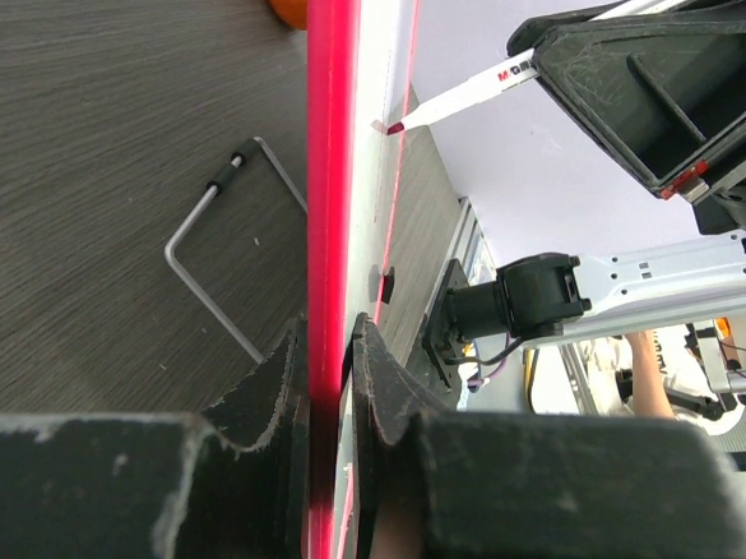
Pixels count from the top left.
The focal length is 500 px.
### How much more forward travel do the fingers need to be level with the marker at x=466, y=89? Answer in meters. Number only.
0.086

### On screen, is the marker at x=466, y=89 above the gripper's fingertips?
yes

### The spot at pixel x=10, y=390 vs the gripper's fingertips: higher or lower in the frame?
lower

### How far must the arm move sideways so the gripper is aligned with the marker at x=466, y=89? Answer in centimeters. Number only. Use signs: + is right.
5.1

